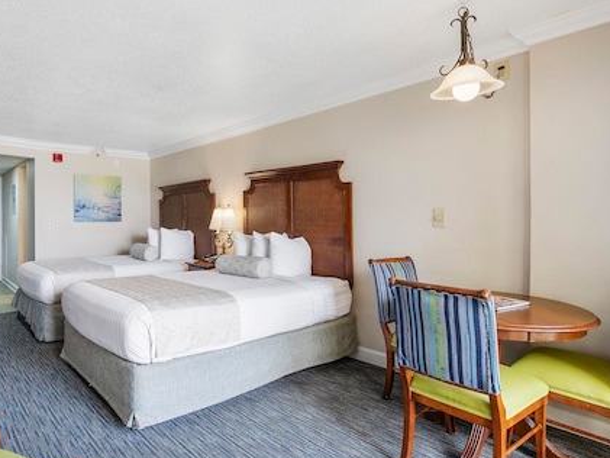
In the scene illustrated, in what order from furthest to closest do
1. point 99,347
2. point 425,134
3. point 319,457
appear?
point 425,134 > point 99,347 > point 319,457

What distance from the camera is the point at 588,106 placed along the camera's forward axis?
2.60m

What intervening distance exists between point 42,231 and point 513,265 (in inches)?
225

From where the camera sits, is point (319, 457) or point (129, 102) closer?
point (319, 457)

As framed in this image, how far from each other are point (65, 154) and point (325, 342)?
4775mm

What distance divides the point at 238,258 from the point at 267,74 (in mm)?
1733

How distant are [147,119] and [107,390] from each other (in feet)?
9.99

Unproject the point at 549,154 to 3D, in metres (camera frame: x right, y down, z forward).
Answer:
(1.48, -0.46, 2.71)

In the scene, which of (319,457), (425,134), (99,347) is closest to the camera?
(319,457)

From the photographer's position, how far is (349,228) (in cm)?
378

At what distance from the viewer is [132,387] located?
2215mm

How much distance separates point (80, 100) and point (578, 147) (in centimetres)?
398

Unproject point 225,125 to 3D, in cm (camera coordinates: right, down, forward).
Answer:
(-101, -128, 477)

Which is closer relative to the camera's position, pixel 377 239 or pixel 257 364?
pixel 257 364

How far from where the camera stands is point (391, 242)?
11.6 feet

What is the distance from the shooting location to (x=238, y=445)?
7.25ft

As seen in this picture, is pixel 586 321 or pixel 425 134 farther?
pixel 425 134

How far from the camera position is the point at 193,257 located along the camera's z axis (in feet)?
17.6

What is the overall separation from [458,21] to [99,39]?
89.2 inches

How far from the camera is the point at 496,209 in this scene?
3004mm

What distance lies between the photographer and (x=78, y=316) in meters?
2.81

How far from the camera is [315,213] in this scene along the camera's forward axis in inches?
158

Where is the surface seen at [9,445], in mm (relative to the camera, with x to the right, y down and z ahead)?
(-1650, 1210, 1973)
